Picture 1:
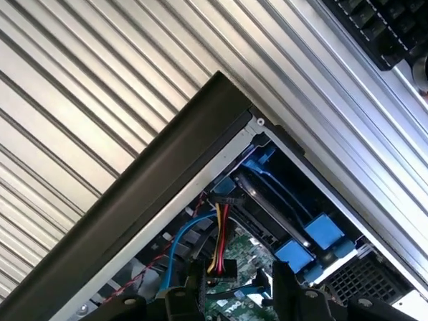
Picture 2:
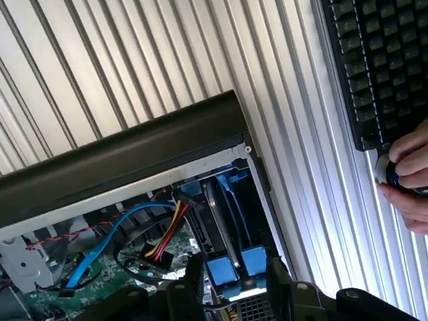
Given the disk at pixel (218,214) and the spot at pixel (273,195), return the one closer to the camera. The disk at pixel (218,214)
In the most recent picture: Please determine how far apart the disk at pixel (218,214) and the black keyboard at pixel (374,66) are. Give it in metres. 0.251 metres
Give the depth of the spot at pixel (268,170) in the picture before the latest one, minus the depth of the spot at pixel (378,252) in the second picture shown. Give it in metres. -0.170 metres
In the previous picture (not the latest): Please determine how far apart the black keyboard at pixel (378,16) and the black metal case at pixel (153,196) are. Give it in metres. 0.297 metres
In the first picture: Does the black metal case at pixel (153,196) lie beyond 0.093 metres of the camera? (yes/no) Yes
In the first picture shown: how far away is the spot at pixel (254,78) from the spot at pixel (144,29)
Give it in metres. 0.143 metres
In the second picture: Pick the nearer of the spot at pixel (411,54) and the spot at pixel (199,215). The spot at pixel (199,215)
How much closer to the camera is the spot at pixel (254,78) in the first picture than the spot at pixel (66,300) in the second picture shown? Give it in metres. 0.064 metres
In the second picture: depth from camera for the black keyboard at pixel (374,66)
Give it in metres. 0.301 metres
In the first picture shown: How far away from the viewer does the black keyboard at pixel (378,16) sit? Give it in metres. 0.296 metres
